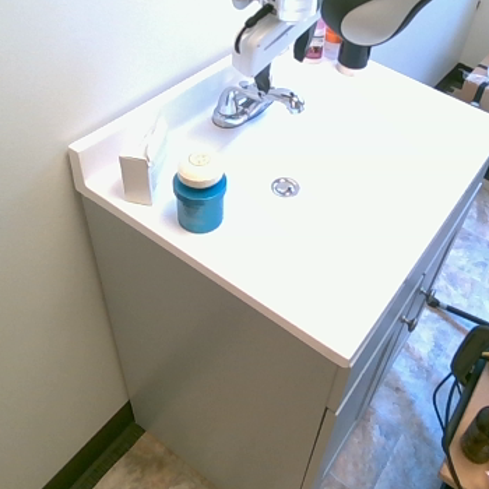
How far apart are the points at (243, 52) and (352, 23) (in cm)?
18.7
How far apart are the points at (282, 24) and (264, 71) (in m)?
0.10
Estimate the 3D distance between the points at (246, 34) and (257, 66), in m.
0.06
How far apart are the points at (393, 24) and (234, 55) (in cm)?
24.2
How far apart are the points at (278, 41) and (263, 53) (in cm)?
3.2
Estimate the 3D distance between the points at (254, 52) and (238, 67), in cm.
4.6
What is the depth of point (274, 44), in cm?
75.9
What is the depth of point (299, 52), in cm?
89.9
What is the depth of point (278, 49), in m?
0.78
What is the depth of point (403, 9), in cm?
59.0
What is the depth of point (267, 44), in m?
0.75
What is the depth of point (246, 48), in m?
0.72
